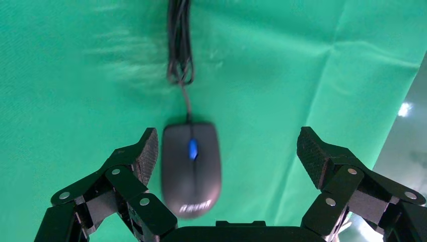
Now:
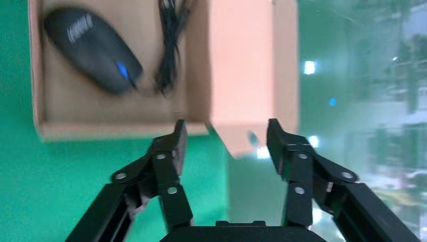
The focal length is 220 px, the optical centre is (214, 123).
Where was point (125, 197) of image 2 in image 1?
on the gripper
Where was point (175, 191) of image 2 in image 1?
on the gripper
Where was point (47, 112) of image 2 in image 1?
out of view
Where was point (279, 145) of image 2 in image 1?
on the gripper
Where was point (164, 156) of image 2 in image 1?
on the gripper
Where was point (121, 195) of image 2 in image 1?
on the gripper
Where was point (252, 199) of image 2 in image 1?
out of view
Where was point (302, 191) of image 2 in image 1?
on the gripper
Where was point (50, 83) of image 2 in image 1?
out of view
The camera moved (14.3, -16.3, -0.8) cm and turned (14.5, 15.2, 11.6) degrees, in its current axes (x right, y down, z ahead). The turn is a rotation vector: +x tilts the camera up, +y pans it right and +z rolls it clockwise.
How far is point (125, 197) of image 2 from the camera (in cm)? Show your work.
In image 1: it moves with the camera, so can't triangulate
Depth ≈ 9.4 cm
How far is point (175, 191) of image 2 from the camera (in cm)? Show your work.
In image 1: it moves with the camera, so can't triangulate
Depth ≈ 9.1 cm
